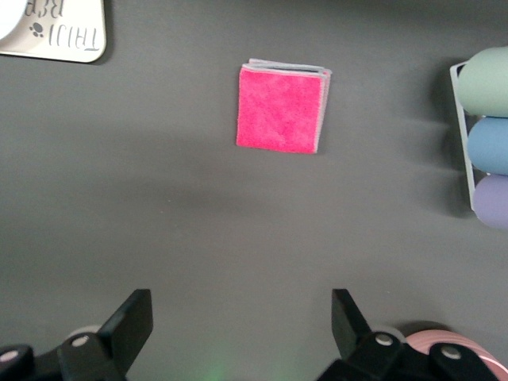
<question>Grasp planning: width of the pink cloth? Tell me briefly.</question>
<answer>I'd put it at 0.119 metres.</answer>
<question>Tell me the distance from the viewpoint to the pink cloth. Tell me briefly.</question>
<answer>The pink cloth sits about 0.434 metres away.</answer>
